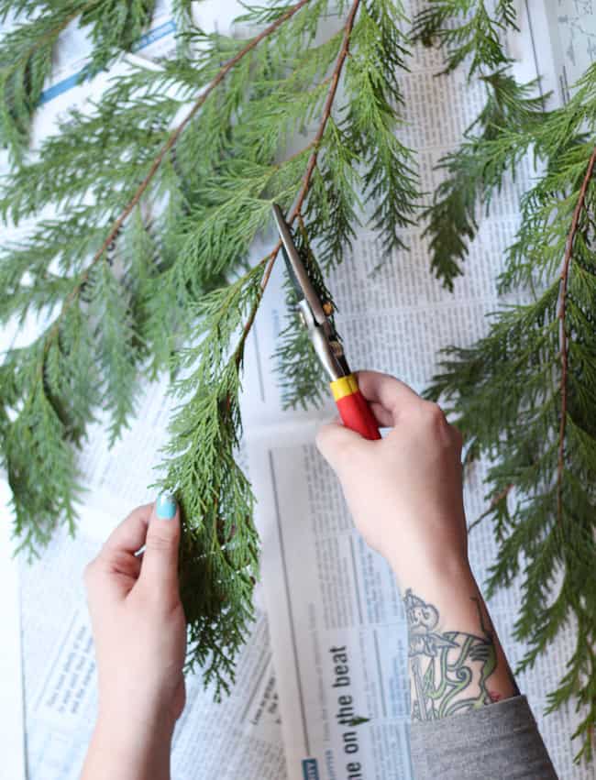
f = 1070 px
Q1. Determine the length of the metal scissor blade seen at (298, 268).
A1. about 9.2 centimetres

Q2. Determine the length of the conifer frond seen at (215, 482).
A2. about 29.0 centimetres

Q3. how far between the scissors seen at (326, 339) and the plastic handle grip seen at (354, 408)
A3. about 5.3 centimetres

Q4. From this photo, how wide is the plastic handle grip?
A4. about 2.1 centimetres

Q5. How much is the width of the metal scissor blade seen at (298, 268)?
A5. about 1.2 centimetres

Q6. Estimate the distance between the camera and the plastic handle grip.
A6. about 73.1 centimetres

